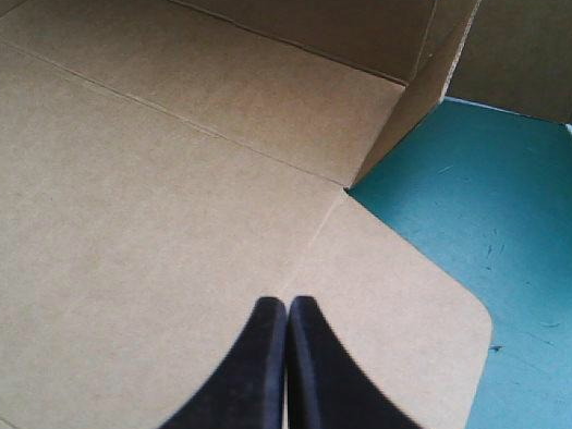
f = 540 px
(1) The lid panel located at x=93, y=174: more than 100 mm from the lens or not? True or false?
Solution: True.
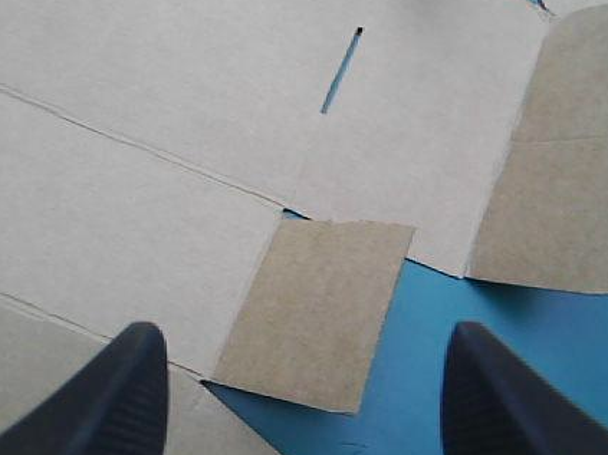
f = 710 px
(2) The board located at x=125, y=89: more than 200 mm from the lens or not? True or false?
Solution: True.
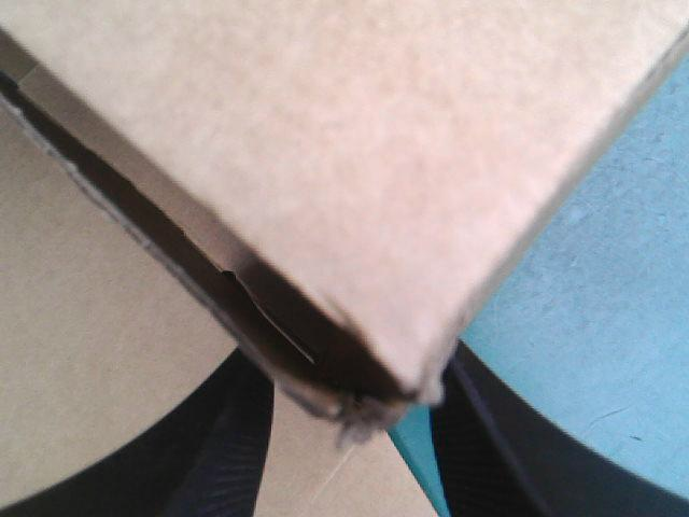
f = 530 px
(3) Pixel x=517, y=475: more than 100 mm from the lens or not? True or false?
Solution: False.
